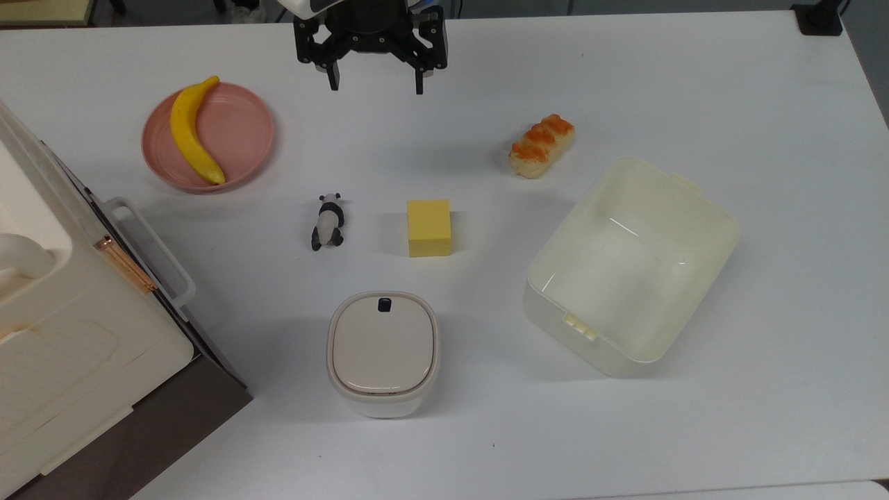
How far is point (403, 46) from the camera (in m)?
0.63
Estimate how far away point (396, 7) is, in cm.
55.3
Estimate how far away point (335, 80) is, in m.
0.67
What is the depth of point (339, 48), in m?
0.61
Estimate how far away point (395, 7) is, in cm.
55.3
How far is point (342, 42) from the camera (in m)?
0.60
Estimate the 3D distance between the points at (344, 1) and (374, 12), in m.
0.03
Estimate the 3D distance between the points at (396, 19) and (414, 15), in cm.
3.2
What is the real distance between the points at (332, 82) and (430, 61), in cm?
11.3
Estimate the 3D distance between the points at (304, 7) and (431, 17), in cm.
14.5
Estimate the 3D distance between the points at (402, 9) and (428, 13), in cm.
3.6
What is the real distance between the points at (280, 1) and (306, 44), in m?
0.13
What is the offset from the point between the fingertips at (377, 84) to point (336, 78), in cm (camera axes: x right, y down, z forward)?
-4.3, -0.4, -1.0
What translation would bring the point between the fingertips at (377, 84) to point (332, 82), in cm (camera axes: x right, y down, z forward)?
-4.7, 0.2, -1.5
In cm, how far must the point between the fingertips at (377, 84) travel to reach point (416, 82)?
5.0
